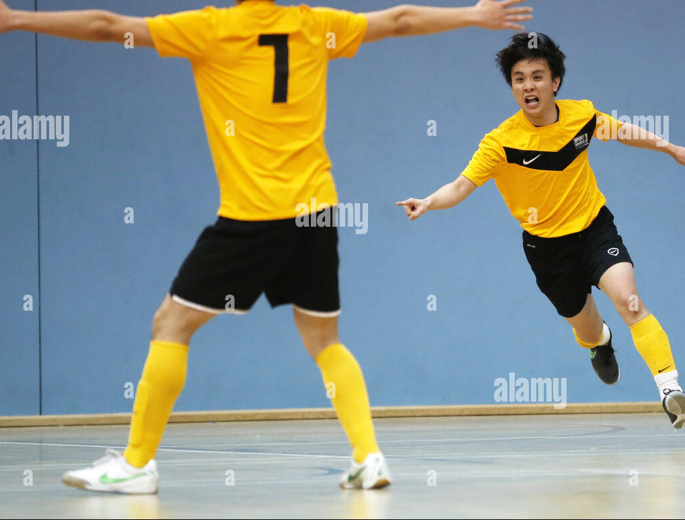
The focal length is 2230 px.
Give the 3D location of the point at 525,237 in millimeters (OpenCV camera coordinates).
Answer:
(899, -113, 10957)

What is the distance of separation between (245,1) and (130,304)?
8.35 m

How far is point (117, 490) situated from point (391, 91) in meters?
8.95

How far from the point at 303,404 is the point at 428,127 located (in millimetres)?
2118

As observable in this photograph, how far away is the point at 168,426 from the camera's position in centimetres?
1406

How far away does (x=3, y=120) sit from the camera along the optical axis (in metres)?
14.9

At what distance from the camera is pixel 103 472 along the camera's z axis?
22.4 ft

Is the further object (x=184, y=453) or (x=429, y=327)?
(x=429, y=327)

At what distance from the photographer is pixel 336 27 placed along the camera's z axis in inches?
275

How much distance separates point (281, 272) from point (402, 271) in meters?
8.65

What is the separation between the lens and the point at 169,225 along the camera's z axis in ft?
49.8

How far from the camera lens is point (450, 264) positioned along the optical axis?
15512 millimetres

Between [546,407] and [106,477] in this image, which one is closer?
[106,477]

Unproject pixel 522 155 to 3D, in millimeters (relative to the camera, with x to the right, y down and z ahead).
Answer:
(829, -483, 10252)

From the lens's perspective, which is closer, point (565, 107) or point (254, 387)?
point (565, 107)

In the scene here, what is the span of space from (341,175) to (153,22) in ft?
28.7

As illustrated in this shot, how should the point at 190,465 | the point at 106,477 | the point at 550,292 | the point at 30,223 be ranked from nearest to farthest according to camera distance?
the point at 106,477, the point at 190,465, the point at 550,292, the point at 30,223

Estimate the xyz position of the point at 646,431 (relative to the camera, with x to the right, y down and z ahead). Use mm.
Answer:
(1636, 924, 12006)

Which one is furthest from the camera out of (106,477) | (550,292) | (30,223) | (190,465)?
(30,223)

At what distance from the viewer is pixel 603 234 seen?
1030 cm

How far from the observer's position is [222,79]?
6800 mm

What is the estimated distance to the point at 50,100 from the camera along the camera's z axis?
1501 centimetres

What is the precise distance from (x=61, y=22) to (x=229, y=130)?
2.12 feet
